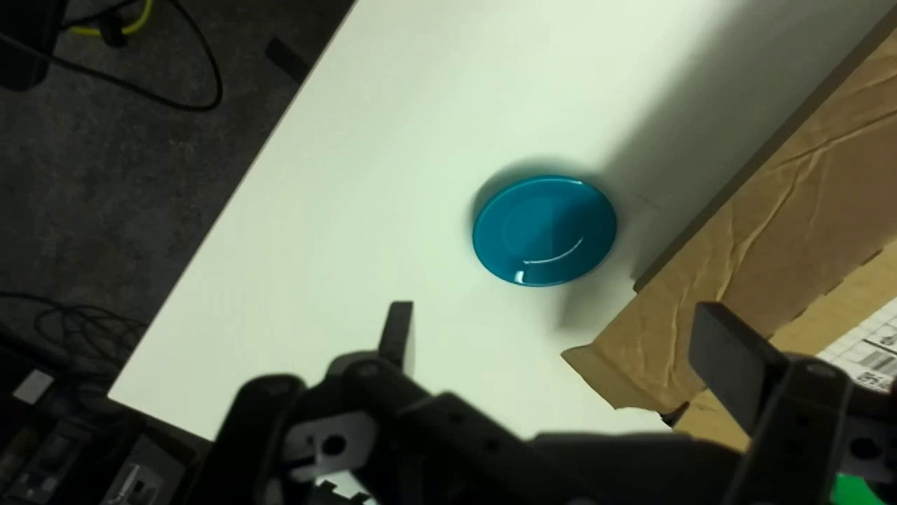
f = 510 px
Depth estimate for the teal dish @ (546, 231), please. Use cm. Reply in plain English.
From the lens, the teal dish @ (546, 231) is about 36.9 cm away.

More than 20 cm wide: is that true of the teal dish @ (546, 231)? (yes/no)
no

